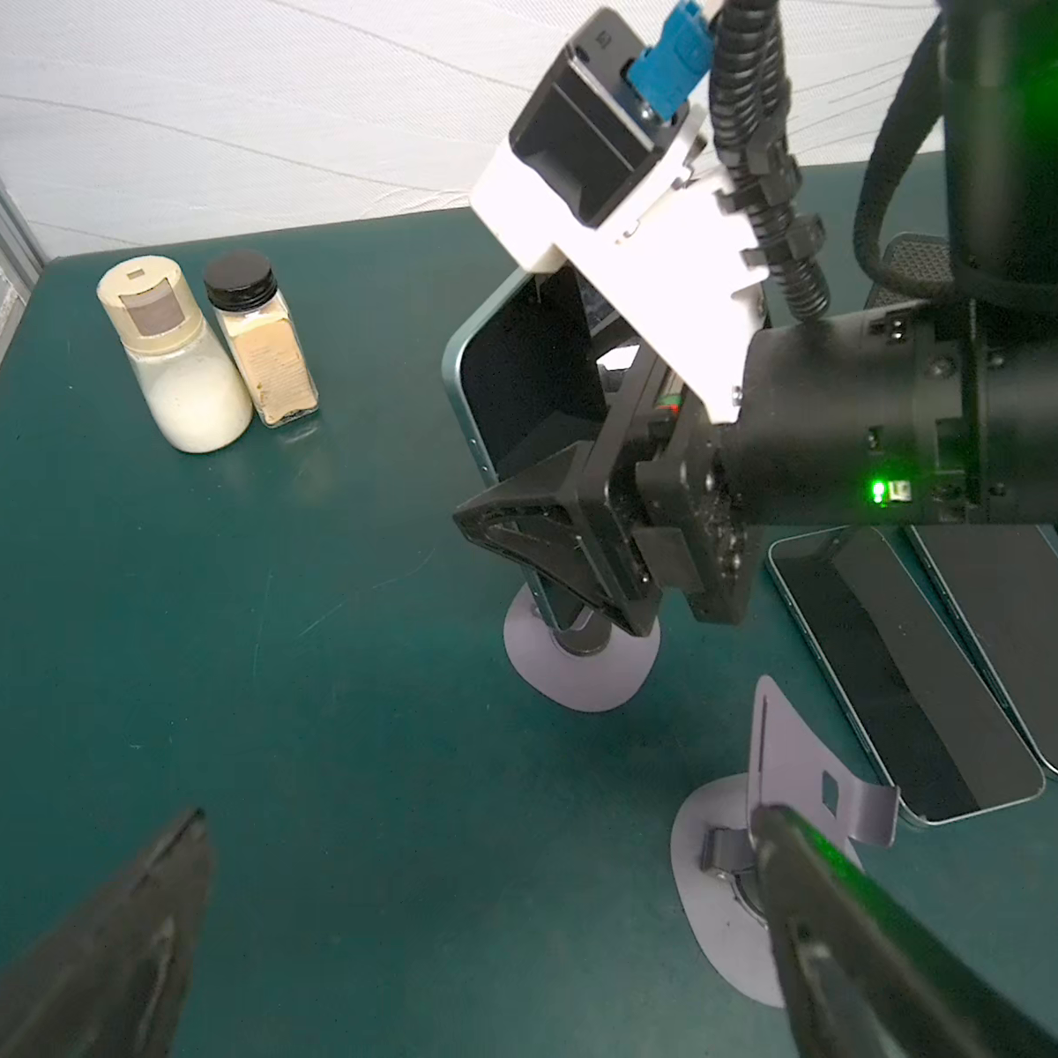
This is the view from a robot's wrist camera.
<question>If the spice jar is the target, which direction of camera turn would worsen the aim, left or right?</question>
<answer>Right</answer>
<question>Would swinging the camera right bring the white shaker closer to the middle of the image?</question>
<answer>No</answer>
<question>In a 1x2 grid whose cells are indexed by decreasing x, which cell contains the white shaker, column 1 or column 0?</question>
<answer>Column 1</answer>
